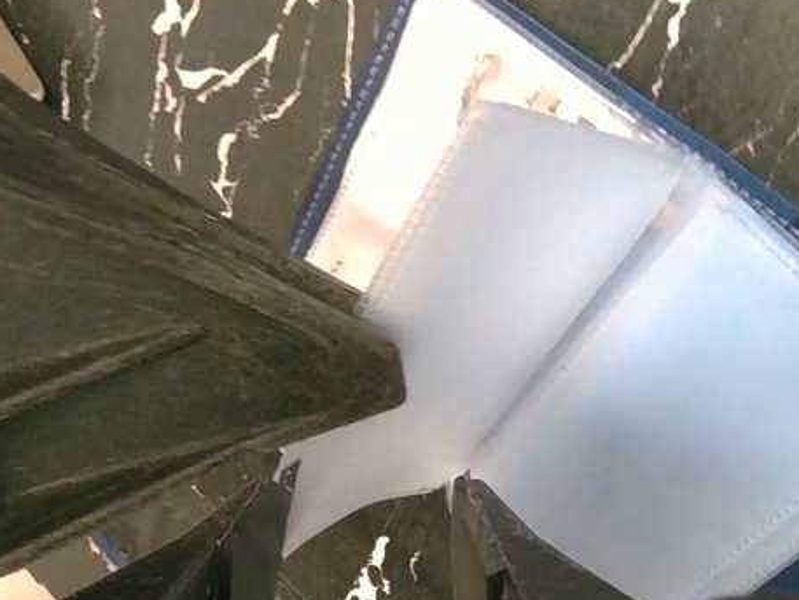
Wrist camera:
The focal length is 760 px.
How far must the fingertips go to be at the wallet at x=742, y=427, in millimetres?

76 mm

